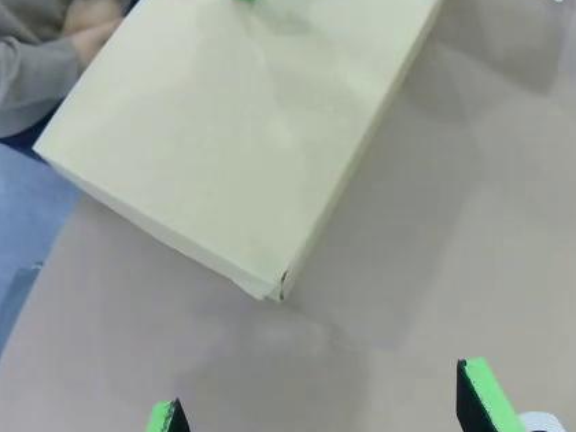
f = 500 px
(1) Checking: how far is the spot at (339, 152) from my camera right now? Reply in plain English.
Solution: I'd say 13.5 inches.
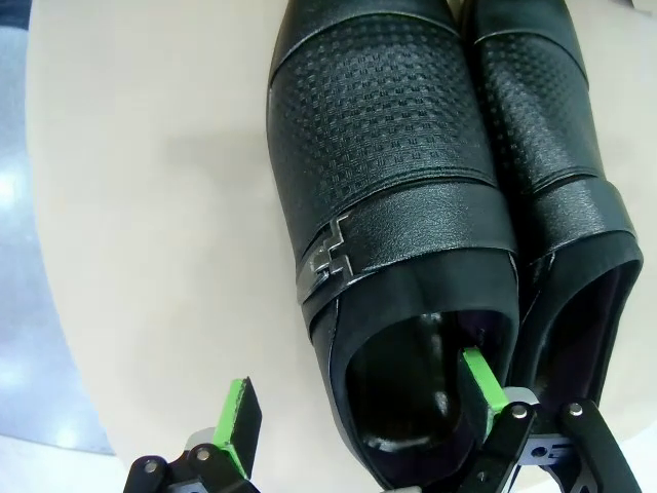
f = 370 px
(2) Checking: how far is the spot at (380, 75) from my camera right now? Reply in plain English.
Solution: I'd say 4.8 inches.
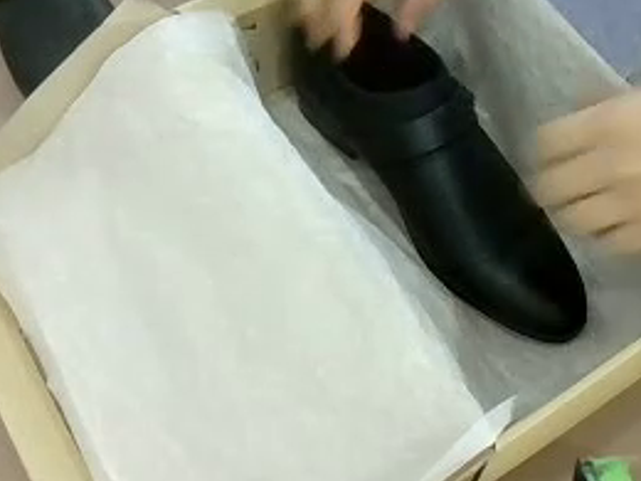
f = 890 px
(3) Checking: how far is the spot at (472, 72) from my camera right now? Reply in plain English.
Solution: I'd say 25.0 inches.
